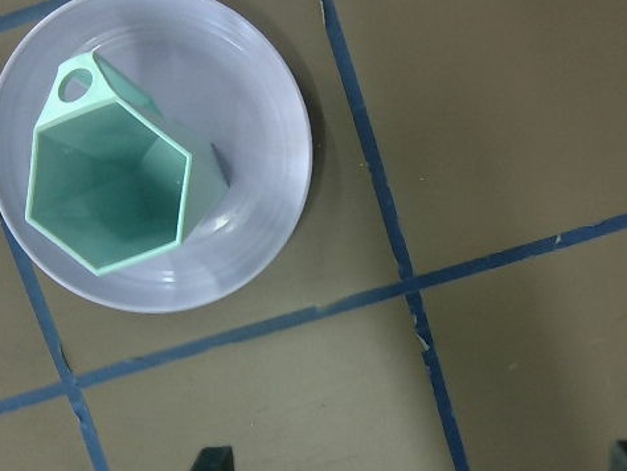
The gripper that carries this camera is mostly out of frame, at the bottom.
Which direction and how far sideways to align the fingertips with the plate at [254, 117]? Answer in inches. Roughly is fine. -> Roughly 3 inches to the left.
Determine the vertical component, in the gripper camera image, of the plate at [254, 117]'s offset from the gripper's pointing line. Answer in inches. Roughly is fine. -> Estimate: 4 inches up.
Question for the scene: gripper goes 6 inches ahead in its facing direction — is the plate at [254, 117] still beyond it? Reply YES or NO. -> YES
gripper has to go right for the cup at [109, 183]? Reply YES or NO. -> NO
